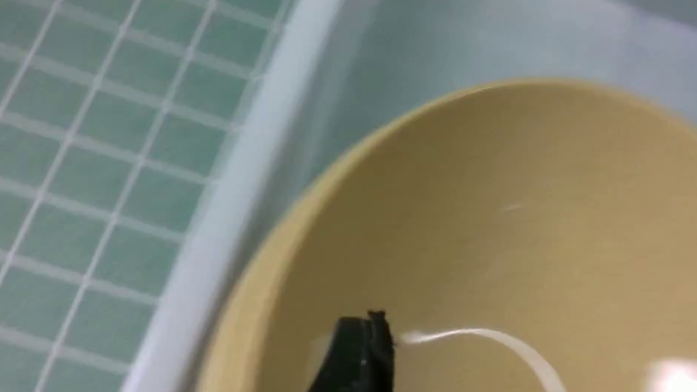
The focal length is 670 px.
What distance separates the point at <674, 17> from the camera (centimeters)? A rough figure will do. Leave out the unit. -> 50
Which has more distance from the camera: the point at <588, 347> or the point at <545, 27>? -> point at <545, 27>
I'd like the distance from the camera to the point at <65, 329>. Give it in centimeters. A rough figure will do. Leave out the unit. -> 38
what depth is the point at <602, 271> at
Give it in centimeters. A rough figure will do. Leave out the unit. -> 31
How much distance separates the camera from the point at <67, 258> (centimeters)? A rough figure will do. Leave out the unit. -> 39
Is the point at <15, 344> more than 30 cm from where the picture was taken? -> Yes
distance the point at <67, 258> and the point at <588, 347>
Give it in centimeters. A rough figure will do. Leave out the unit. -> 29
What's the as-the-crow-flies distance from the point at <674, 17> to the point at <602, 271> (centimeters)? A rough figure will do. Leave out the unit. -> 28
